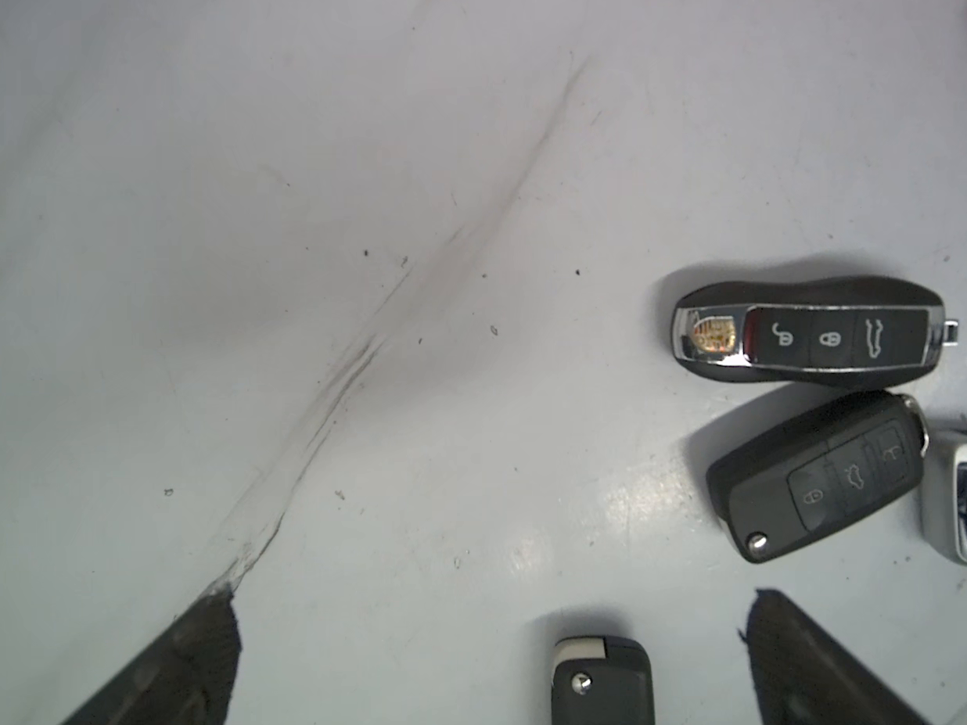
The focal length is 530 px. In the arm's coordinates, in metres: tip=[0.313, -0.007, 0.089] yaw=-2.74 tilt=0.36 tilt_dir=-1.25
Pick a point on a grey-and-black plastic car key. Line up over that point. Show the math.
Grey-and-black plastic car key: pixel (600, 668)
Going straight down, the gripper lands at: (471, 451)
Error right in the image: about 0.041 m
Error up in the image: about -0.063 m
Image right, in the arm's axes = (cos(yaw), sin(yaw)) = (cos(-2.74), sin(-2.74)) = (-0.920, -0.391)
Image up, in the arm's axes = (-sin(yaw), cos(yaw)) = (0.391, -0.920)
Move = error right * image right + error up * image up = 0.041 * (-0.920, -0.391) + (-0.063) * (0.391, -0.920) = (-0.062, 0.042) m
New position = tip + move = (0.313, -0.007) + (-0.062, 0.042) = (0.251, 0.035) m
Distance to move = sqrt((-0.062)^2 + 0.042^2) = 0.075 m
Lined up already (within 0.02 m)? 0.075 >= 0.02, so no
